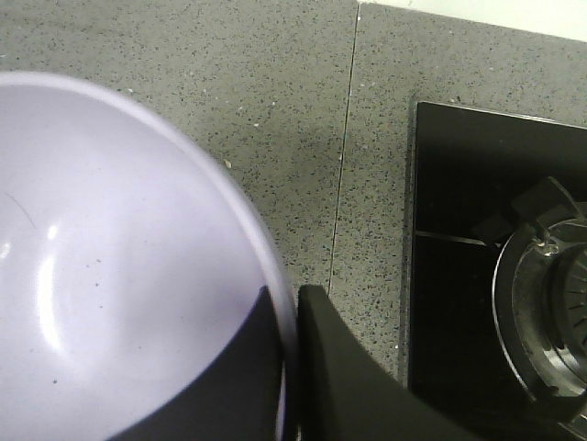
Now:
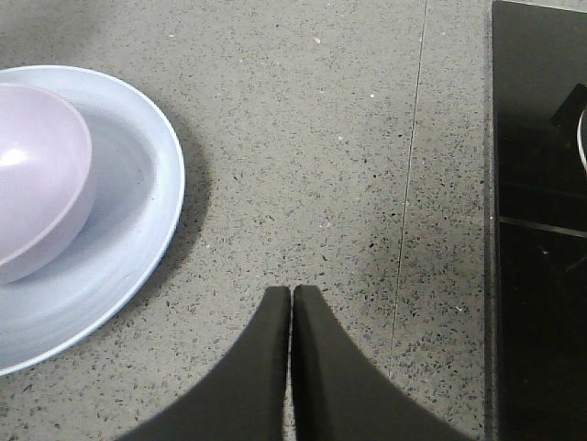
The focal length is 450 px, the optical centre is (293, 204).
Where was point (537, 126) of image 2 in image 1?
[453, 275]
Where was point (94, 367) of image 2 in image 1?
out of view
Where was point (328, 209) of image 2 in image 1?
hidden
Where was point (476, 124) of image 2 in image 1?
[394, 272]
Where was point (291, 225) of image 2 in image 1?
hidden
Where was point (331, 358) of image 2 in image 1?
on the gripper
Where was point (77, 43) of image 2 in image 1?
out of view
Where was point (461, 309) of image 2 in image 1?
out of view
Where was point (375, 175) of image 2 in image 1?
hidden
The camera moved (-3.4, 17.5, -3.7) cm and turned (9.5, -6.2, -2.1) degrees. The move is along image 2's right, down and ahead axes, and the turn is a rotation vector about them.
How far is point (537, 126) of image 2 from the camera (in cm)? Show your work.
Match in image 1: (453, 275)
Lens distortion: small
With the camera's turn undone = (453, 275) rotated by (-9.5, 6.2, 2.1) degrees = (514, 367)
Parallax in y = 367 - 126 = 241 px
Pixels from centre = 367 - 204 = 163 px
Depth = (focal length * move down - pixels from centre * move ahead) / parallax = (450 * 17.5 - 163 * (-3.7)) / 241 = (7875 - (-603.1)) / 241 = 8478.1 / 241 = 35.2 cm
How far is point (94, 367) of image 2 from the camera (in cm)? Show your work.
Match in image 1: out of view, so can't triangulate
Depth: about 25.6 cm
